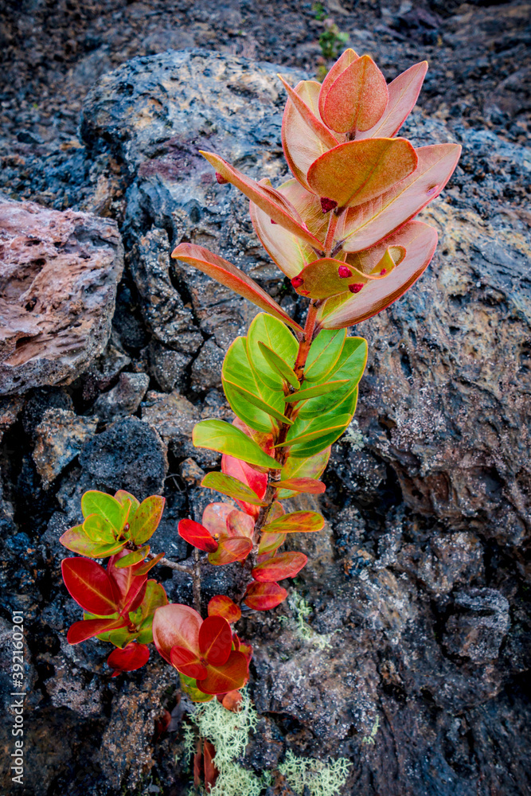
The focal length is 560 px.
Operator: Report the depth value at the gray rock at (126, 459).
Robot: The gray rock at (126, 459) appears at a camera distance of 10.8 inches.
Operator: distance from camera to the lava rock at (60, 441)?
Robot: The depth of the lava rock at (60, 441) is 11.0 inches.
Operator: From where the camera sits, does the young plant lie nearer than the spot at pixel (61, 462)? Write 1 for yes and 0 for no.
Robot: 1
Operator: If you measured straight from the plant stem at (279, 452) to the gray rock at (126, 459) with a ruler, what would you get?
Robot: From the plant stem at (279, 452) to the gray rock at (126, 459) it is 3.9 inches.
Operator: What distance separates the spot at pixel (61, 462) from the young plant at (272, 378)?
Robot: Between the spot at pixel (61, 462) and the young plant at (272, 378), the distance is 5.4 inches.
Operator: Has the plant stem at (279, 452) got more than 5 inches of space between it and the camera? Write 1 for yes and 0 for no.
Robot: 1
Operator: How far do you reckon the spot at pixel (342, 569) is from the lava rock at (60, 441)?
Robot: Taking depth into account, the spot at pixel (342, 569) and the lava rock at (60, 441) are 6.3 inches apart.
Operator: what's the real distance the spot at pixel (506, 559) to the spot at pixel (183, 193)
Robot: From the spot at pixel (506, 559) to the spot at pixel (183, 193) it is 10.7 inches.
